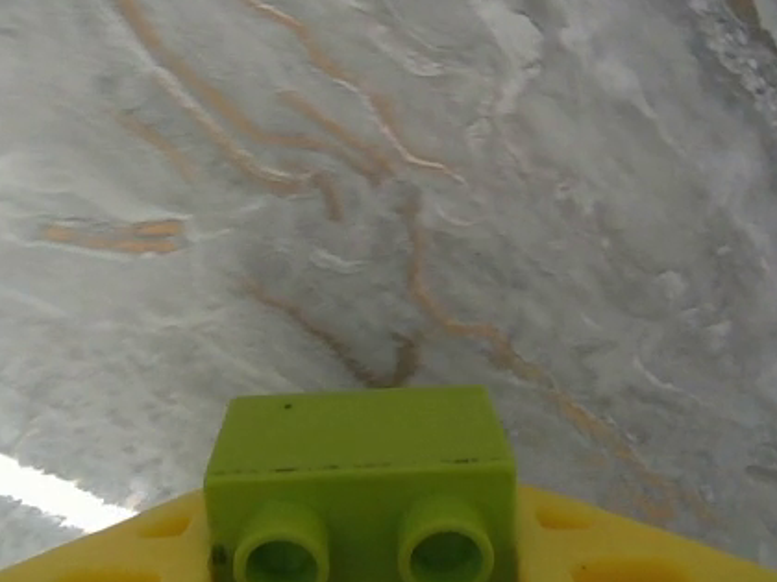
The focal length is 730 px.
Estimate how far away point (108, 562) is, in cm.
6.9
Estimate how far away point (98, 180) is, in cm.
11.9
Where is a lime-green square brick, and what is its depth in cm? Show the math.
Position in the image: (361, 509)
Endpoints: (211, 541), (515, 541)
Size in the image = 515 − 211 = 304 px
True size ≈ 3.0 cm
Depth = focal length × true size / size in the image = 730 × 3.0 / 304 = 7.2 cm
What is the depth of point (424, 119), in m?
0.121
